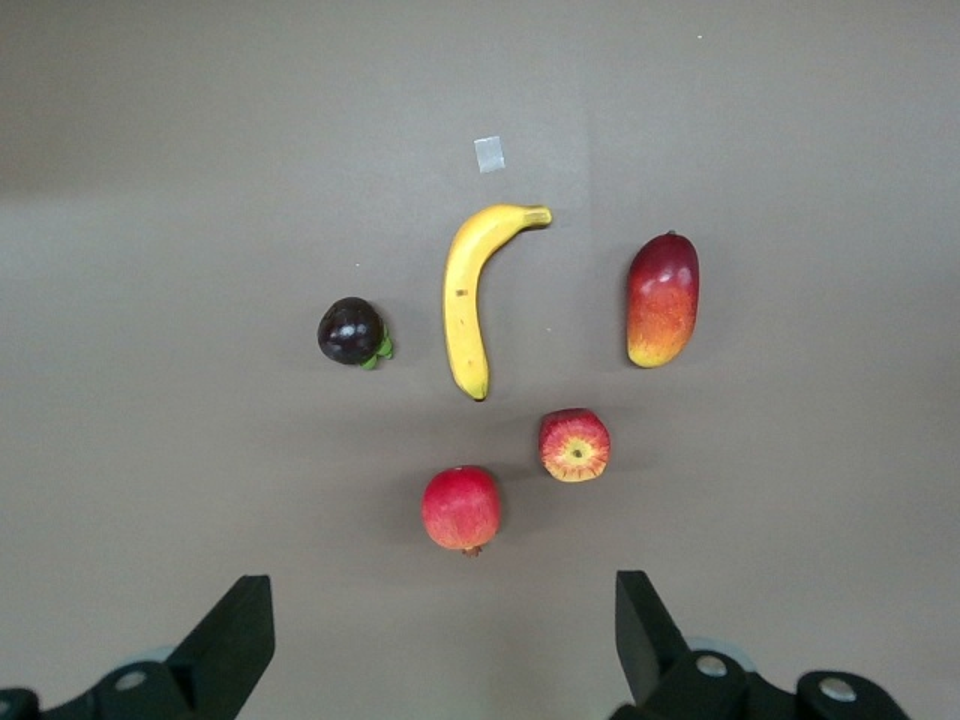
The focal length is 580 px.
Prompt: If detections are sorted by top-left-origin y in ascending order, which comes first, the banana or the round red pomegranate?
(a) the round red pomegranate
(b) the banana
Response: b

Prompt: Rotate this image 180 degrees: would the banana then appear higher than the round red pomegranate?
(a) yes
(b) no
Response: b

